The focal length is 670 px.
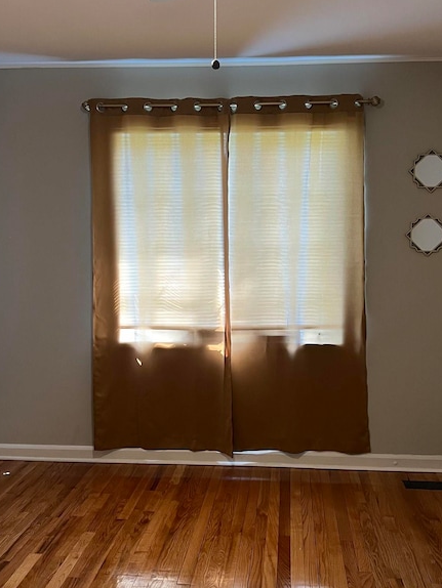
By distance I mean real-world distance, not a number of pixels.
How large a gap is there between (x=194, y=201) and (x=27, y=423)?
6.09 feet

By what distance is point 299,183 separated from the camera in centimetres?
411

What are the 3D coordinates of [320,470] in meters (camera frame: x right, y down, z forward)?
(0.63, 1.12, 4.30)

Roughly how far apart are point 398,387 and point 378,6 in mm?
2267

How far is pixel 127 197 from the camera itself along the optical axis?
4.23 metres

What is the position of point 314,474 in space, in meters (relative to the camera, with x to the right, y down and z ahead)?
(0.58, 1.13, 4.23)

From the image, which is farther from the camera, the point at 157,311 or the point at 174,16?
the point at 157,311

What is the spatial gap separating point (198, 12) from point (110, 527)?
260 cm

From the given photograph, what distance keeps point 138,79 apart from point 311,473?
107 inches

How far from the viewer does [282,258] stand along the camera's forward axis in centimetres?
417

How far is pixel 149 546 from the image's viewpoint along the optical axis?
331cm

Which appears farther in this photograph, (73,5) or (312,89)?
(312,89)

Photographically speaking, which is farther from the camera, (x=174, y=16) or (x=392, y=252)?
(x=392, y=252)

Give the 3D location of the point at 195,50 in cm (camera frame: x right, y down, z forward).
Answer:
(-15, -143, 391)

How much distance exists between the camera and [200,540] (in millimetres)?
3362

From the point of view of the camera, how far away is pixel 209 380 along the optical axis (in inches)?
169

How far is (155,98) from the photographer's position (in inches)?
167

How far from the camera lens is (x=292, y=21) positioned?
130 inches

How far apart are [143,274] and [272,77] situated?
147 cm

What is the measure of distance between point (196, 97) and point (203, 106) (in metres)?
0.11

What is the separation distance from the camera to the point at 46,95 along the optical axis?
4.31 meters
